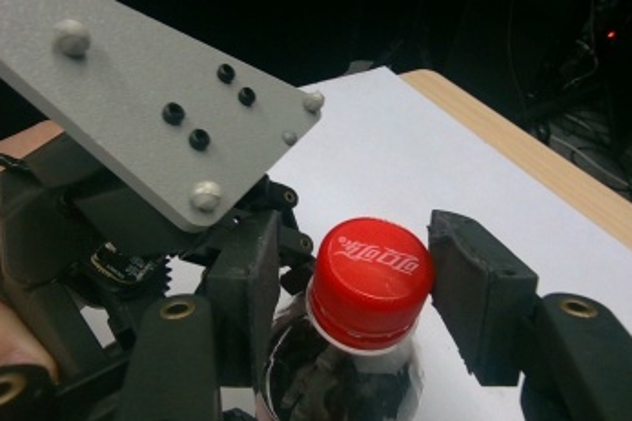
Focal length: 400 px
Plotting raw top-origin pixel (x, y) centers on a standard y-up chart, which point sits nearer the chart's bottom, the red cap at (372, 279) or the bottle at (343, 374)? The red cap
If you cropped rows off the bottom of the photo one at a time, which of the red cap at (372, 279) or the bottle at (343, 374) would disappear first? The bottle
